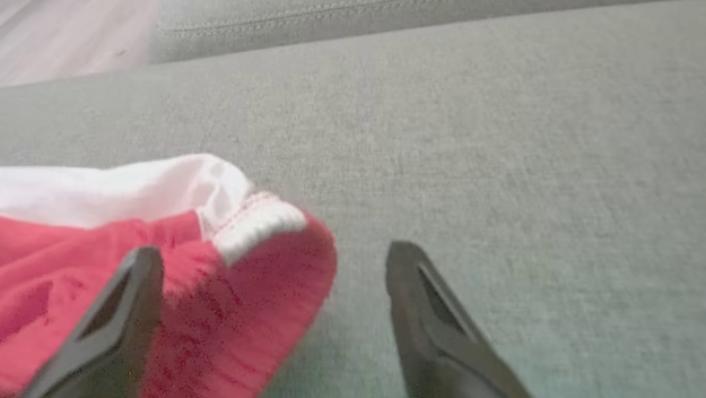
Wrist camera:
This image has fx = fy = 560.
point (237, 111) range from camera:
10 in
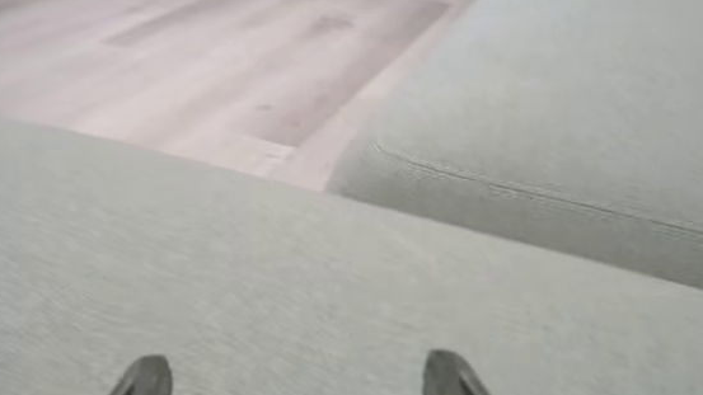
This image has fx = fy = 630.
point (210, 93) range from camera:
58 in
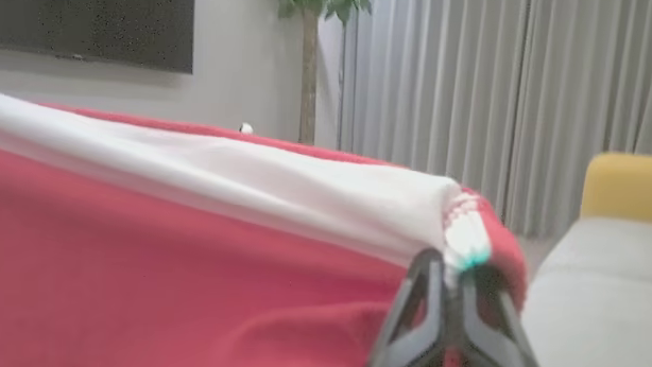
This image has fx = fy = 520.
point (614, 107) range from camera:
127 in
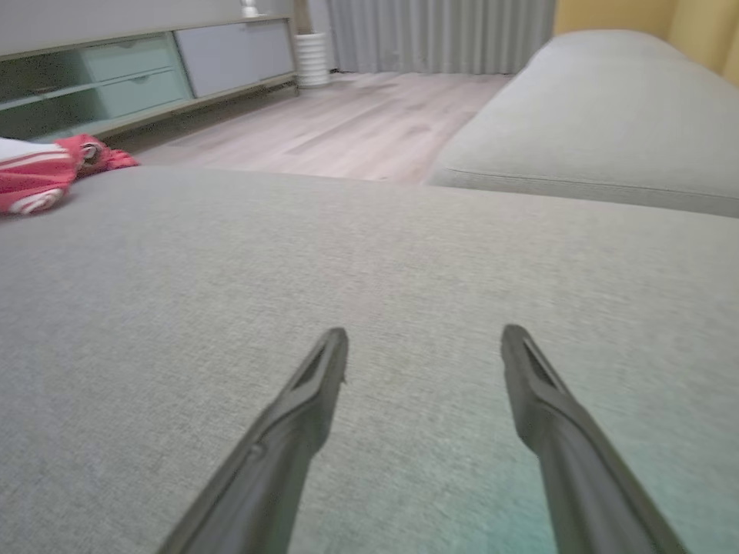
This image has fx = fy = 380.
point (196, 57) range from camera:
87 in
